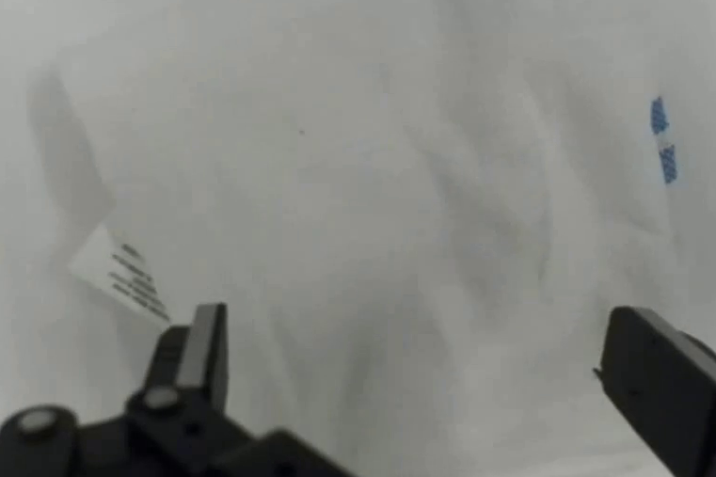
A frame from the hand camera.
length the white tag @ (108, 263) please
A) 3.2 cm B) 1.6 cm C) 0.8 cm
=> A
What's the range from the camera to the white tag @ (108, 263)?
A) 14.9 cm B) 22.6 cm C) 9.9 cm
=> B
